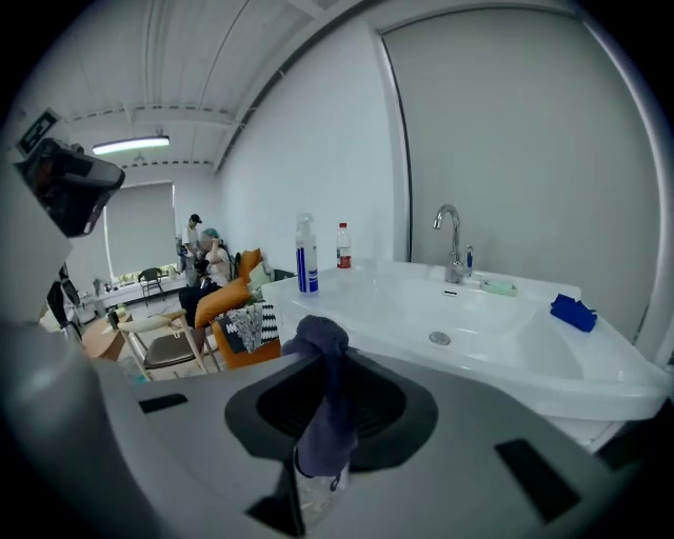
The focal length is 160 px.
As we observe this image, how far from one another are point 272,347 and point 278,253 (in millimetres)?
831

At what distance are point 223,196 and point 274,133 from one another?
2199 mm

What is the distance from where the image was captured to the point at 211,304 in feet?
3.491

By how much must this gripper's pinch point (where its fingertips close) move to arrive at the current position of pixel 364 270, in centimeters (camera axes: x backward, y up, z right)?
(-59.0, 7.0, 12.9)

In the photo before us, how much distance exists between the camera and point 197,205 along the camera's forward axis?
2.646m

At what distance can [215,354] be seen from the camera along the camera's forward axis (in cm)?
118.9

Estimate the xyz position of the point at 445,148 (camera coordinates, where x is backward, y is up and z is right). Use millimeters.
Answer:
(-552, 596, 518)

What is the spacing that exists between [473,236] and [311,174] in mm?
998

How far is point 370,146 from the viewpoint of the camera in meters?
0.644

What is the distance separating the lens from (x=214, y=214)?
9.603 ft

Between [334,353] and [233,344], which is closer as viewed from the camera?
[334,353]

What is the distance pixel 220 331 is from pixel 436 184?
132.2 centimetres

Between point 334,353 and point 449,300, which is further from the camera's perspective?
point 449,300

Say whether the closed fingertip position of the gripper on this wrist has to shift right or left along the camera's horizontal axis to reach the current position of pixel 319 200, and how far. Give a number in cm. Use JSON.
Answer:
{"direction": "left", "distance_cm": 10.4}

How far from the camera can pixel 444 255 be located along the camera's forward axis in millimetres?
691

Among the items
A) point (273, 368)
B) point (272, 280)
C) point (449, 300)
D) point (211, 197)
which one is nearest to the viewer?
point (273, 368)

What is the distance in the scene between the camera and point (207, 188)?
9.001 feet

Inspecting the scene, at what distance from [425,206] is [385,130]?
41.8 cm

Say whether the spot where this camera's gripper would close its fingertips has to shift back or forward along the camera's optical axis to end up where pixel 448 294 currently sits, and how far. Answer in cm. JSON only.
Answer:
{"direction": "forward", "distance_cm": 34.7}

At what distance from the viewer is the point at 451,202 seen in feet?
2.013

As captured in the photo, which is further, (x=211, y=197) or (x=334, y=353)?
(x=211, y=197)

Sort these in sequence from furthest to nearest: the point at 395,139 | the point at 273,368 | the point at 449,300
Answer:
the point at 395,139
the point at 449,300
the point at 273,368

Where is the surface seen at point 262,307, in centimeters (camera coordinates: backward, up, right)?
(-86.7, -20.0, -43.5)

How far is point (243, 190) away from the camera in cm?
179.2

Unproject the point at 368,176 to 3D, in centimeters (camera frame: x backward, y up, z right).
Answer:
(-69.4, 47.5, 14.9)

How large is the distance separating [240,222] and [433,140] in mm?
2363

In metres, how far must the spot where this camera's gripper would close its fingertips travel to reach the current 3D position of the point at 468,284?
0.570
